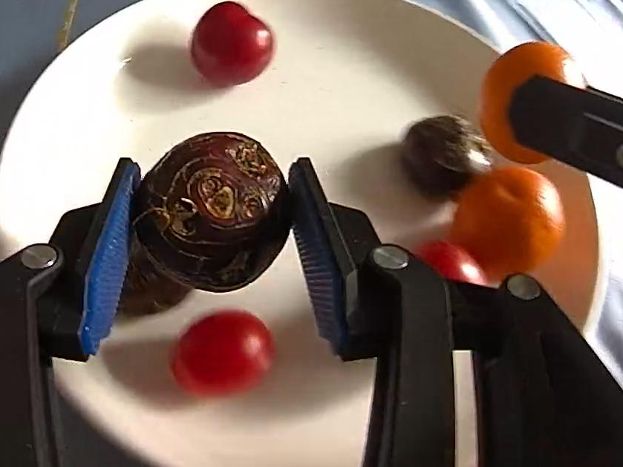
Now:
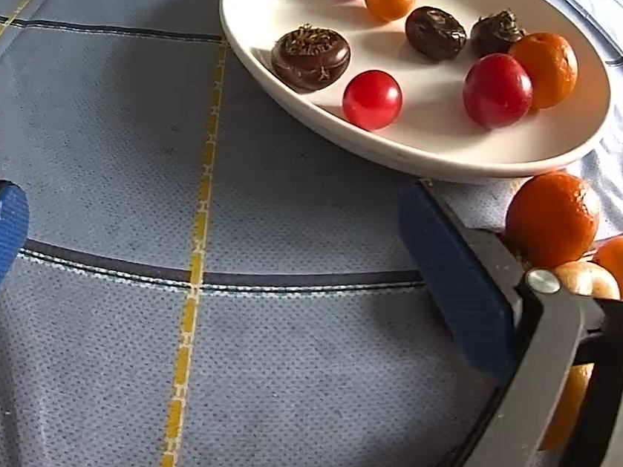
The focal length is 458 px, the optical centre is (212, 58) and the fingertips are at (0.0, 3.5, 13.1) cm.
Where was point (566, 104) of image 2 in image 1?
[545, 270]
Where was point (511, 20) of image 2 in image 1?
[462, 133]
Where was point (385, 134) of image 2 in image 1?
[239, 404]
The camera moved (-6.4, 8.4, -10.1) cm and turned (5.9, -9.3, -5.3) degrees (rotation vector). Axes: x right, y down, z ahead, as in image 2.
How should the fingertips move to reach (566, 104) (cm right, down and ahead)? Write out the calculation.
Match in image 1: (545, 270)
Lens distortion: too large to triangulate
Depth ≈ 21.2 cm
Right of the camera ≈ 21.2 cm
Down from the camera ≈ 2.8 cm
Offset = (right, down, depth) − fingertips = (21.2, 2.8, 21.2) − (0.0, 3.5, 13.1) = (21.2, -0.7, 8.1) cm
Is that point where the fingertips would close? no
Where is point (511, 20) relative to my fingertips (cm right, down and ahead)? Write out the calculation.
Match in image 1: (462, 133)
Lens distortion: too large to triangulate
Depth ≈ 24.8 cm
Right of the camera ≈ 19.3 cm
Down from the camera ≈ -2.4 cm
Offset = (right, down, depth) − fingertips = (19.3, -2.4, 24.8) − (0.0, 3.5, 13.1) = (19.3, -5.9, 11.7) cm
Is that point where the fingertips would close? no
